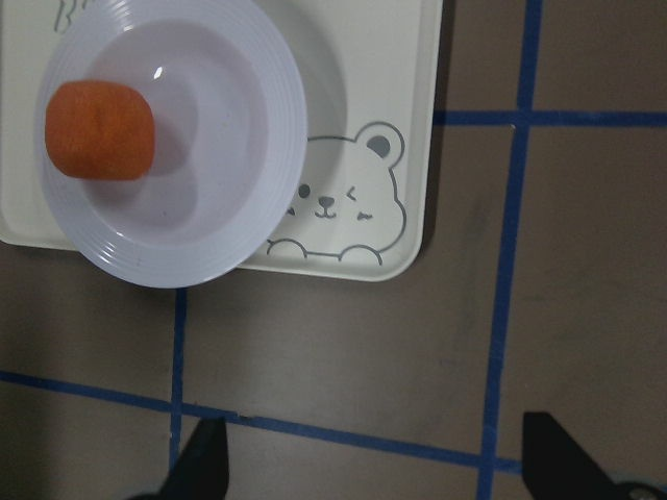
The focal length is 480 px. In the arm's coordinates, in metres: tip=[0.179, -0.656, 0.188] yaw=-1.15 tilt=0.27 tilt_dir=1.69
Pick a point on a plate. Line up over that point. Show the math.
Plate: pixel (212, 65)
Spot straight below the gripper: (422, 328)
Error right in the image ~ -0.144 m
Error up in the image ~ 0.192 m
Image right, in the arm's axes = (cos(yaw), sin(yaw)) = (cos(-1.15), sin(-1.15)) = (0.408, -0.913)
Image up, in the arm's axes = (-sin(yaw), cos(yaw)) = (0.913, 0.408)
Move = error right * image right + error up * image up = -0.144 * (0.408, -0.913) + 0.192 * (0.913, 0.408) = (0.117, 0.210) m
Target = tip + move = (0.179, -0.656) + (0.117, 0.210) = (0.296, -0.446) m
Length of the move = sqrt(0.117**2 + 0.210**2) = 0.240 m
Lined up to begin with (within 0.02 m)? 0.240 >= 0.02, so no
